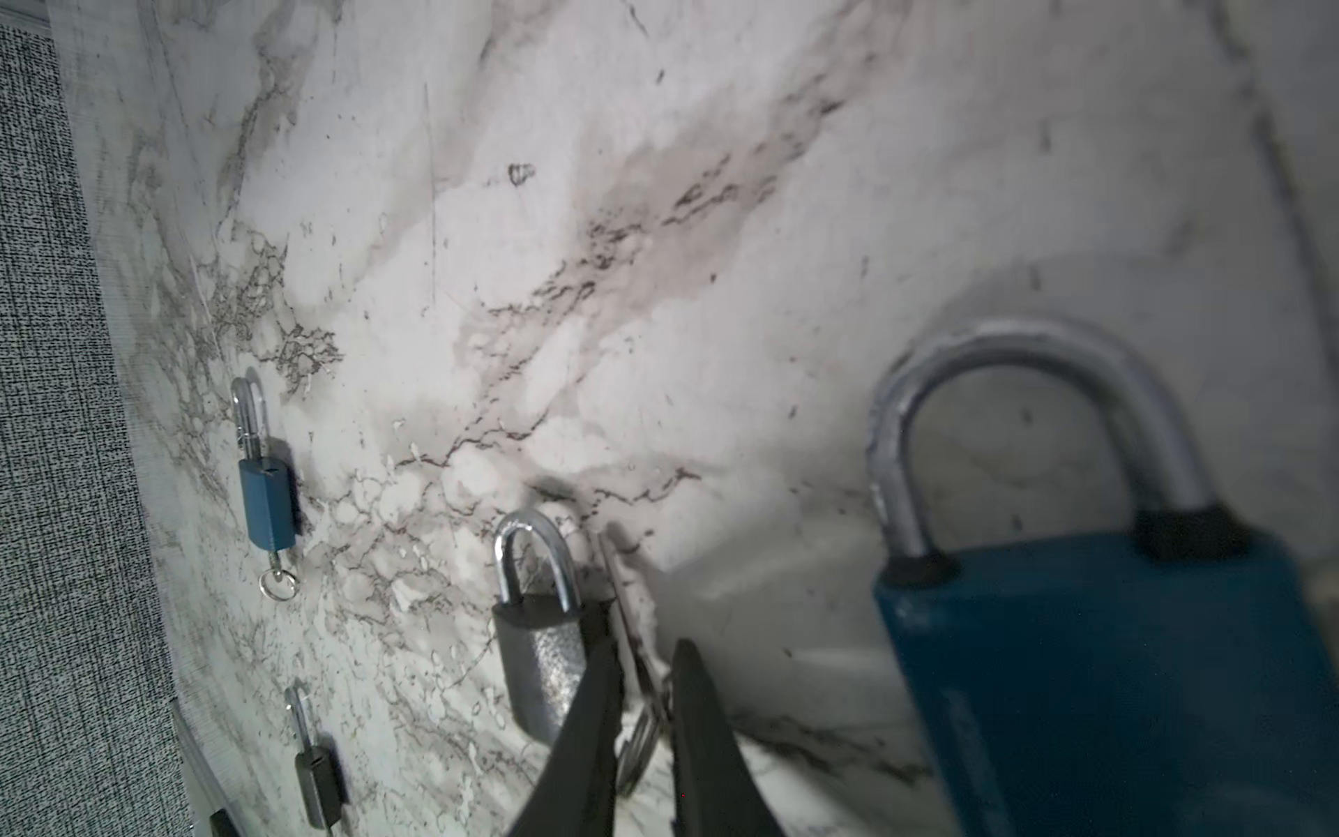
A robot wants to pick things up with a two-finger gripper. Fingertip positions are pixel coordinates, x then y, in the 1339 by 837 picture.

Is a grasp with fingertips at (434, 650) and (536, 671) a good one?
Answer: No

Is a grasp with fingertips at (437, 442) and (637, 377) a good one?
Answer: No

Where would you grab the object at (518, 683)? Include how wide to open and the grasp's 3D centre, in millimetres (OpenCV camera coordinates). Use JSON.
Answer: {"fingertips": [[464, 552], [675, 672]], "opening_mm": 72, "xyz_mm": [-24, 46, 115]}

